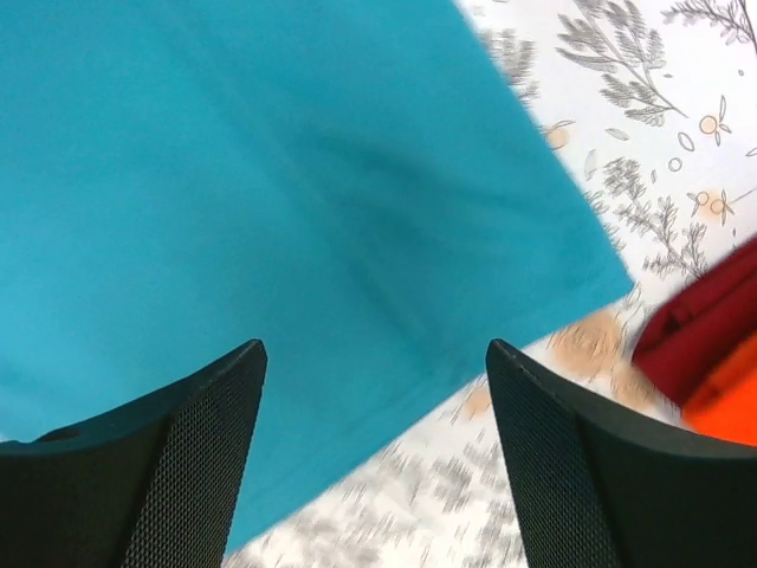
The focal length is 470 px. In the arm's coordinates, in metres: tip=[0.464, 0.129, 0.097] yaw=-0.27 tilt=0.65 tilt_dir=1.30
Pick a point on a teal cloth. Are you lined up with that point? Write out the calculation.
Teal cloth: at (319, 178)
Going straight down, the gripper lands at: (376, 287)
Gap right in the image: about -0.028 m
Gap up in the image: about 0.055 m
Image right, in the arm's axes = (cos(yaw), sin(yaw)) = (cos(-0.27), sin(-0.27)) = (0.964, -0.267)
Image up, in the arm's axes = (-sin(yaw), cos(yaw)) = (0.267, 0.964)
Move = gap right * image right + gap up * image up = -0.028 * (0.964, -0.267) + 0.055 * (0.267, 0.964) = (-0.012, 0.060) m
Target = tip + move = (0.464, 0.129) + (-0.012, 0.060) = (0.452, 0.189) m
Distance to move = sqrt((-0.012)^2 + 0.060^2) = 0.061 m
Lined up (within 0.02 m)? 0.061 >= 0.02, so no
